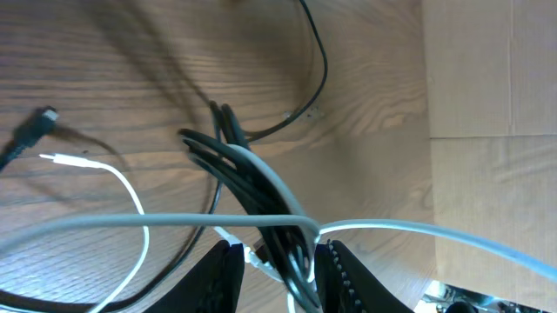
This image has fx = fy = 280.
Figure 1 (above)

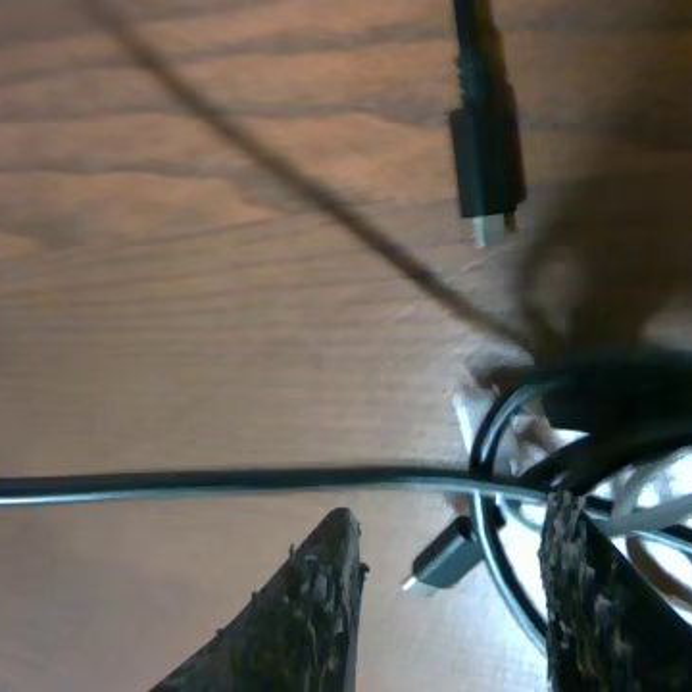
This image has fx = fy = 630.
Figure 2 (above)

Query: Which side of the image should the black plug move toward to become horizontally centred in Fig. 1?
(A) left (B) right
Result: (B) right
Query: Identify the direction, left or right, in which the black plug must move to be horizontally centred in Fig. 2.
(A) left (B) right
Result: (A) left
